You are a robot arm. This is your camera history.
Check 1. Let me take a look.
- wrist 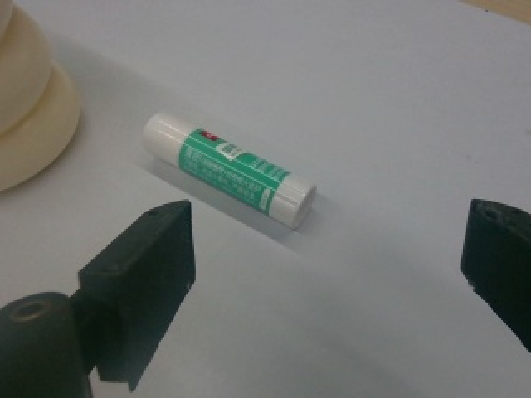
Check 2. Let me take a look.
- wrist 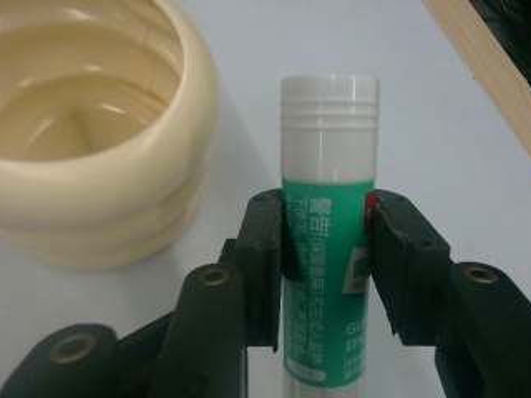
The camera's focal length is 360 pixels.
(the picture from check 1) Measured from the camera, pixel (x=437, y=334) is 161 millimeters away.
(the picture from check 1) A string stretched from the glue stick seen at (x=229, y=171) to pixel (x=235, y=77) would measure 100 millimeters.
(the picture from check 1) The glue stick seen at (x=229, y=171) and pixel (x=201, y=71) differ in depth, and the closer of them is the glue stick seen at (x=229, y=171).
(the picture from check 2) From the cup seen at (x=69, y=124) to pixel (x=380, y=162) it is 193 millimeters.
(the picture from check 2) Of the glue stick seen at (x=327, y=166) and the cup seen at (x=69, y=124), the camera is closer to the glue stick.
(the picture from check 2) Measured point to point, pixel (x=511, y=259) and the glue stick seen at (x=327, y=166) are 233 millimeters apart.
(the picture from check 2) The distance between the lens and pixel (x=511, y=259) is 245 millimeters.
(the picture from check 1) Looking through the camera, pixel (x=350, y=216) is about 194 millimeters away.
